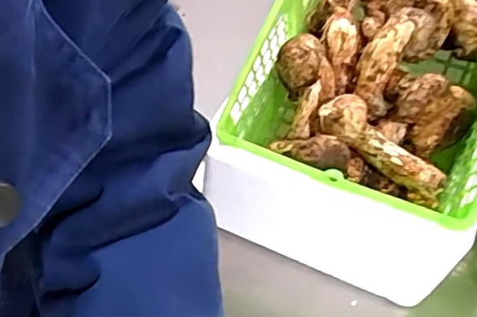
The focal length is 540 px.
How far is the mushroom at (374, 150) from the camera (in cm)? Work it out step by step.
Opposite edges: (325, 103), (441, 191)
Physical span: about 12.6 cm
Apparent span = sqrt((441 - 325)^2 + (191 - 103)^2) = 146 px
Distance from the camera = focal length * physical span / apparent span = 540 * 12.6 / 146 = 46.6 cm
